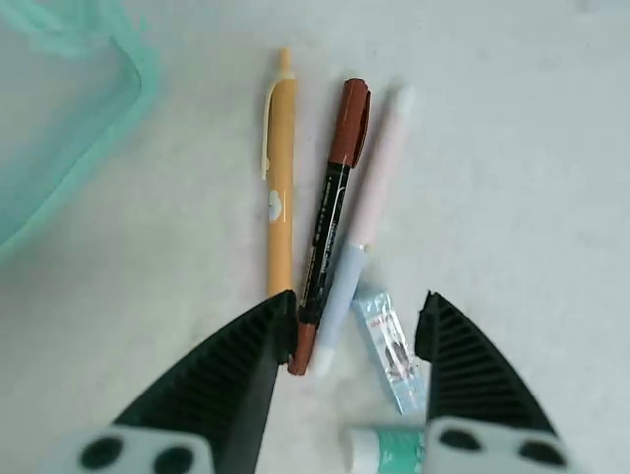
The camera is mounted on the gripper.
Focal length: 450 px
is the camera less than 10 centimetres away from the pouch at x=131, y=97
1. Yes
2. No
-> 2
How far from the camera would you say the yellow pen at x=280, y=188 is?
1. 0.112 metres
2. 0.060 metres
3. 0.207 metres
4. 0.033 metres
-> 3
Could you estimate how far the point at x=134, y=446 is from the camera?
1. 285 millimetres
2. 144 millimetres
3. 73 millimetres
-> 3
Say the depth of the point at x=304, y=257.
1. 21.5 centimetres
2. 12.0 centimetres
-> 1
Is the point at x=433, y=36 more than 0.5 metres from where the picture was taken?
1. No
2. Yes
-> 1
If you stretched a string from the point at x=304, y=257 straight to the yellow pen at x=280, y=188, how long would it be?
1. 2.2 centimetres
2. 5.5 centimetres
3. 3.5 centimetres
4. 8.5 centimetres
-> 3
